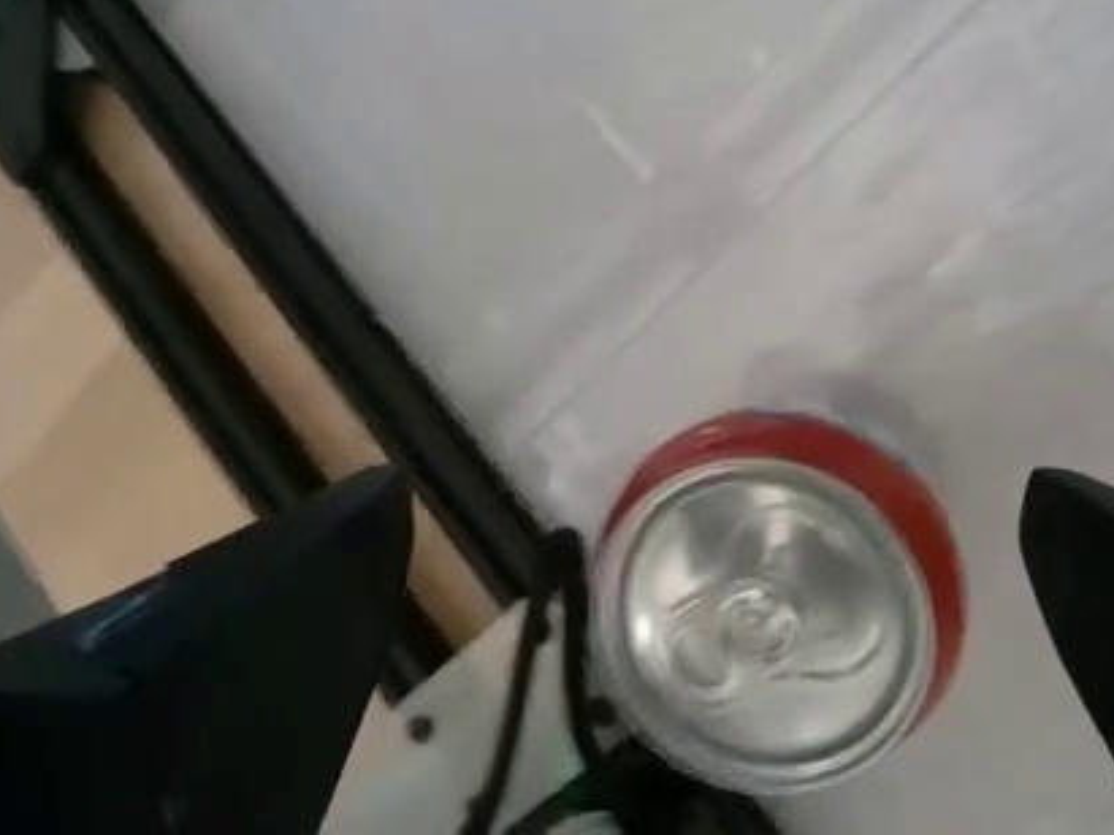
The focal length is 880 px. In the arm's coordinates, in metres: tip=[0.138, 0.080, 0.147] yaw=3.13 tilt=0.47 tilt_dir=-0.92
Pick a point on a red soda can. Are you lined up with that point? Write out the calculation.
Red soda can: pixel (779, 614)
Going straight down, the gripper lands at: (743, 473)
Gap right in the picture ≈ 0.006 m
Gap up in the picture ≈ -0.023 m
Picture right, in the arm's axes = (cos(yaw), sin(yaw)) = (cos(3.13), sin(3.13)) = (-1.000, 0.012)
Picture up, in the arm's axes = (-sin(yaw), cos(yaw)) = (-0.012, -1.000)
Move = gap right × picture right + gap up × picture up = 0.006 × (-1.000, 0.012) + (-0.023) × (-0.012, -1.000) = (-0.006, 0.023) m
New position = tip + move = (0.138, 0.080) + (-0.006, 0.023) = (0.132, 0.103) m
Distance to move = √((-0.006)² + 0.023²) = 0.024 m
Lined up (within 0.02 m)? 0.024 ≥ 0.02, so no
